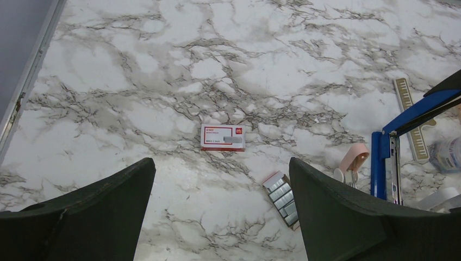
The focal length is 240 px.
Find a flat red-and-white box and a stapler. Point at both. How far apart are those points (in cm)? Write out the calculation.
Flat red-and-white box: at (223, 137), depth ≈ 35.7 cm
Stapler: at (377, 163), depth ≈ 37.5 cm
Difference in the image plane ≈ 25.0 cm
Depth difference = 37.5 − 35.7 = 1.8 cm
Distance = √(difference in the image plane² + depth difference²) = √(25.0² + 1.8²) = 25.1 cm
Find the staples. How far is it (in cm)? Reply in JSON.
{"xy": [284, 193], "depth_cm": 35.6}
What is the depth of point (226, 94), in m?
0.391
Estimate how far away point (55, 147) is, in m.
0.349
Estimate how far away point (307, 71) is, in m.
0.414
